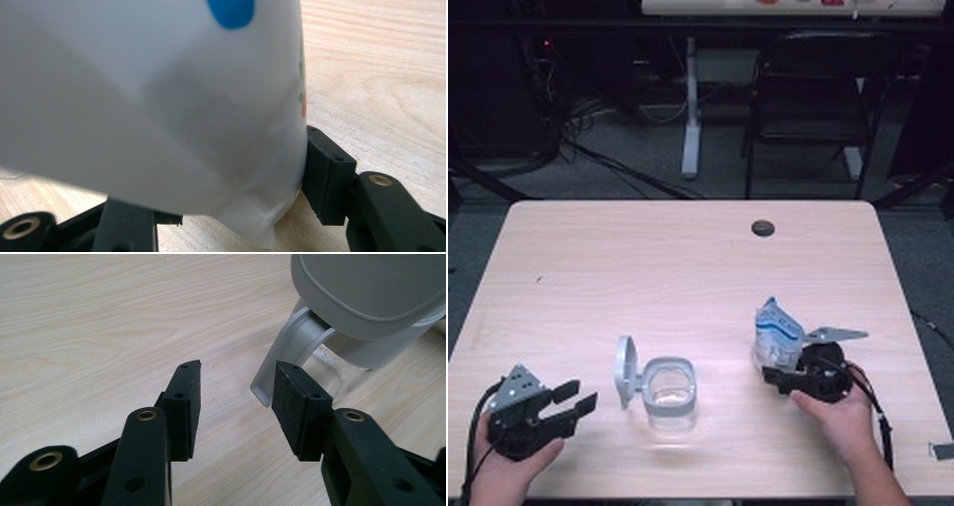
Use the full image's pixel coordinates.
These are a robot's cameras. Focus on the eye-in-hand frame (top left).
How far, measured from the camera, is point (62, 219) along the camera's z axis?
13.6 cm

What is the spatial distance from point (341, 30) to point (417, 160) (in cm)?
9.1

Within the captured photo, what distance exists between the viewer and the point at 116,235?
5.0 cm

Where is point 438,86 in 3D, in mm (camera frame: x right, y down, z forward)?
(108, -20, 114)

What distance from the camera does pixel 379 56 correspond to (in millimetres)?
131

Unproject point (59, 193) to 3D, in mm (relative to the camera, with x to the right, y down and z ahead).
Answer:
(-105, 44, 146)

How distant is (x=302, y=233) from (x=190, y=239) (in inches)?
2.08

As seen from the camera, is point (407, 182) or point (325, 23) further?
point (325, 23)

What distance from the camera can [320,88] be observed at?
0.431 ft

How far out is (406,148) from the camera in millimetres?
105

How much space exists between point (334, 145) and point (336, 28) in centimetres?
10.6

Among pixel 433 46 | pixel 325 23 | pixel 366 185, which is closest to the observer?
pixel 366 185

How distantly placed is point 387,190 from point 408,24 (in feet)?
0.41

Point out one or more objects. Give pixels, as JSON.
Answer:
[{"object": "pouch", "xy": [159, 95]}]

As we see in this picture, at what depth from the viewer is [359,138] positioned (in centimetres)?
11.2

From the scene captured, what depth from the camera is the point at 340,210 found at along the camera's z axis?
0.07 metres

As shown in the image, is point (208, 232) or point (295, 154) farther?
point (208, 232)

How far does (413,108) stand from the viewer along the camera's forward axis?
4.41 inches
